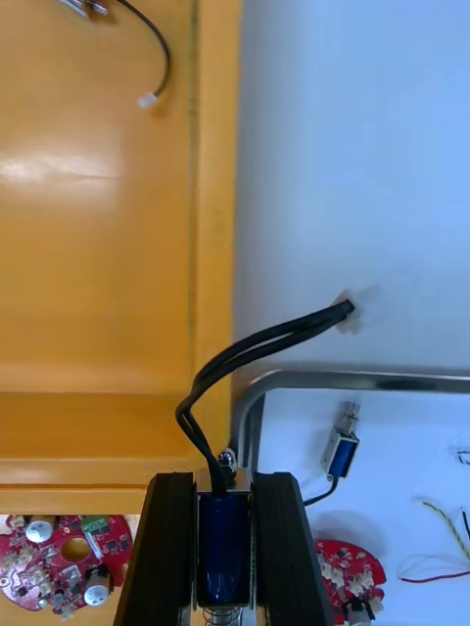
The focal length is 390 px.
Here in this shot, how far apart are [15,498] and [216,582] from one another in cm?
14.9

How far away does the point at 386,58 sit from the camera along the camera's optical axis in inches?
8.69

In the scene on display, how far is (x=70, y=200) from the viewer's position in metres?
0.225

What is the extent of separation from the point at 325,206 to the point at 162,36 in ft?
0.436

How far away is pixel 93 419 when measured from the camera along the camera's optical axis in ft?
0.739

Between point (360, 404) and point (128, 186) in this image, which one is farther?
point (360, 404)

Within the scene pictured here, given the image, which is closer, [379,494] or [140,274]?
[140,274]

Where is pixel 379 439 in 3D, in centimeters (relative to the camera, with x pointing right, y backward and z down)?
(10.8, -26.8, 9.5)

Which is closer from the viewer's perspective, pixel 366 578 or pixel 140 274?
pixel 140 274

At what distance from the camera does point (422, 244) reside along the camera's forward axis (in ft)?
0.799

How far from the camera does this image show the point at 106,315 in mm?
241

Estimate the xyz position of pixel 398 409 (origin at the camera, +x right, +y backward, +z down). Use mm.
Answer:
(119, -264, 73)

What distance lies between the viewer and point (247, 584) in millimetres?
91

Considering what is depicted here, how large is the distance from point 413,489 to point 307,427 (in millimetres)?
96

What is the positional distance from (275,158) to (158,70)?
0.082 m

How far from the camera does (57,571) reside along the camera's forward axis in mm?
262

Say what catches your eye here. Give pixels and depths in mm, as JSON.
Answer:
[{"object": "metal tray", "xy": [362, 380], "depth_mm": 237}]

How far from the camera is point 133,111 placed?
8.56 inches
